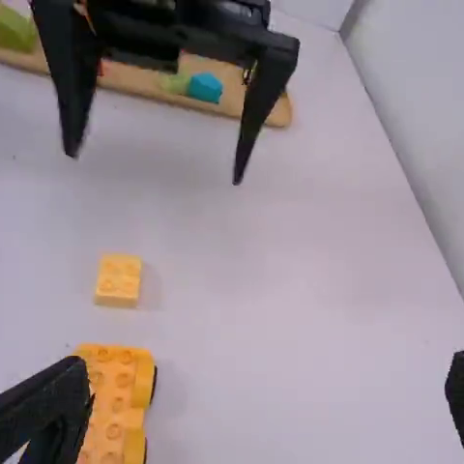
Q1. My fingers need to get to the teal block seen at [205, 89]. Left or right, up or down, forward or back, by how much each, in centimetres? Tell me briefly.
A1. It's 8.1cm to the left, 3.2cm up and 43.5cm forward.

